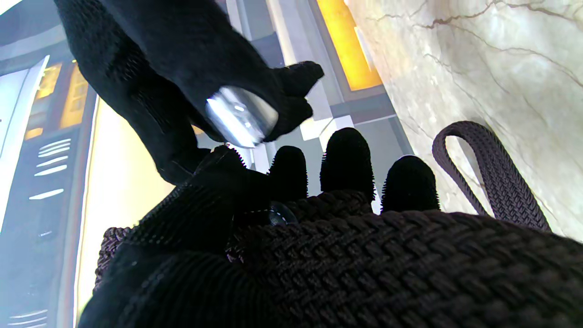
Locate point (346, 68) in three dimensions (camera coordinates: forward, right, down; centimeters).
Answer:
(52.3, 12.9, -21.9)

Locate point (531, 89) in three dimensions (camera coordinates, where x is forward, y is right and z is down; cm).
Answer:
(17.6, 17.8, -6.0)

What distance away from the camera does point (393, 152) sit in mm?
453

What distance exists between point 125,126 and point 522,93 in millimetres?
648

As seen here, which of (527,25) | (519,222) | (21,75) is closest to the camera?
(527,25)

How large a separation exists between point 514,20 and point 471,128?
9.4cm

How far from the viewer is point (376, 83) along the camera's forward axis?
50.7cm

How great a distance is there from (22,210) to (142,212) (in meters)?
0.289

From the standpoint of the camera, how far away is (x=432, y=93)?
318 mm

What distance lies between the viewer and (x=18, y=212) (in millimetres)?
514

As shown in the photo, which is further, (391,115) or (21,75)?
(21,75)

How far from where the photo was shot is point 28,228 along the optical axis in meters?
0.495

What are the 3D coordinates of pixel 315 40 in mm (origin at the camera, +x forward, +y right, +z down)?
(553, 69, -294)

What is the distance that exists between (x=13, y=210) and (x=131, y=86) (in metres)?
0.668

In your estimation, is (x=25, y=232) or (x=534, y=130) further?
(x=25, y=232)

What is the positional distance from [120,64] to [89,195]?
0.527m

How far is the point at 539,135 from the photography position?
18.0 centimetres

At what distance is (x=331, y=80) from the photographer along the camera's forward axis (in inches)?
20.35

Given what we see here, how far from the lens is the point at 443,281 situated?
0.047m

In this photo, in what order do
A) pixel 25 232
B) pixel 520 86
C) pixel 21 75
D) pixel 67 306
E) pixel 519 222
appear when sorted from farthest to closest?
pixel 21 75 → pixel 25 232 → pixel 67 306 → pixel 519 222 → pixel 520 86

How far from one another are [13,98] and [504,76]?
1029 mm

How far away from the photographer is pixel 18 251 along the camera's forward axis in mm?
480

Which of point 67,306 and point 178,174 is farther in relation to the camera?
point 67,306
